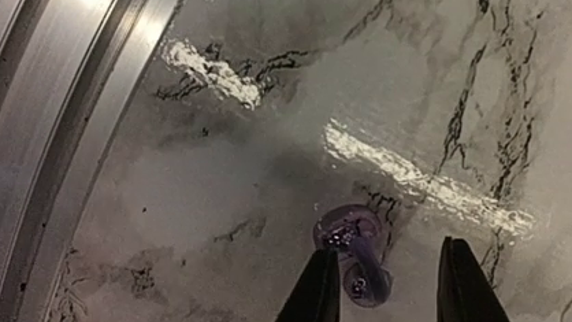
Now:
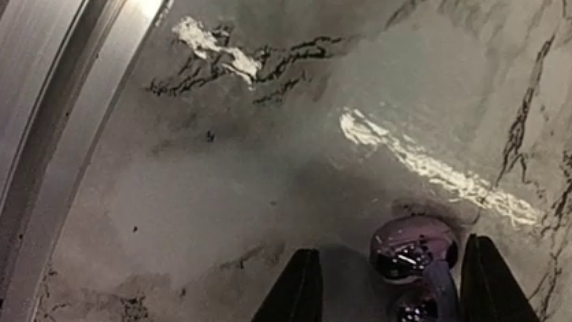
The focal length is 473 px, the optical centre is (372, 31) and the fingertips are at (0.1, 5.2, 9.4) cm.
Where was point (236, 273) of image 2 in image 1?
[226, 244]
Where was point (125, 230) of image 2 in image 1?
[135, 211]
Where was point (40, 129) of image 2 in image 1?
[63, 132]
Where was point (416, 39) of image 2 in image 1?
[367, 51]
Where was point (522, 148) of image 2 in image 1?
[460, 139]
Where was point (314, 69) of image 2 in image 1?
[286, 76]
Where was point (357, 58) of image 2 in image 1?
[320, 67]
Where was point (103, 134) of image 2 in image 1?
[118, 133]
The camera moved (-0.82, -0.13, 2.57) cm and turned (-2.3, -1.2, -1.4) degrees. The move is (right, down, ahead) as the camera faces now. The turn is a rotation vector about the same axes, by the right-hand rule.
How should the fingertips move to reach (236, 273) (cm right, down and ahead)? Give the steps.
In image 1: (226, 244)
Lens distortion: large, but it has little effect on this depth
Without the rotation = (226, 244) rotated by (2.3, 1.2, 1.4) degrees = (234, 217)
Shift in y = 217 - 273 = -56 px
Pixels from centre = 217 - 31 = 186 px
Depth = (focal length × move down - pixels from centre × move ahead) / shift = (473 × (-0.13) - 186 × 2.57) / (-56) = (-61.49 - 478.02) / (-56) = -539.51 / (-56) = 9.6 cm
Right of the camera ≈ -3.1 cm
Down from the camera ≈ 5.6 cm
Offset = (right, down, depth) - fingertips = (-3.1, 5.6, 9.6) - (0.1, 5.2, 9.4) = (-3.2, 0.4, 0.2) cm
Between the fingers? maybe
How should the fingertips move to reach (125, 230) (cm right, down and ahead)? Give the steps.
In image 1: (135, 211)
Lens distortion: large, but it has little effect on this depth
Without the rotation = (135, 211) rotated by (2.3, 1.2, 1.4) degrees = (146, 182)
Shift in y = 182 - 230 = -48 px
Pixels from centre = 182 - 31 = 151 px
Depth = (focal length × move down - pixels from centre × move ahead) / shift = (473 × (-0.13) - 151 × 2.57) / (-48) = (-61.49 - 388.07) / (-48) = -449.56 / (-48) = 9.4 cm
Right of the camera ≈ -5.8 cm
Down from the camera ≈ 4.7 cm
Offset = (right, down, depth) - fingertips = (-5.8, 4.7, 9.4) - (0.1, 5.2, 9.4) = (-5.9, -0.5, 0.0) cm
Between the fingers? no
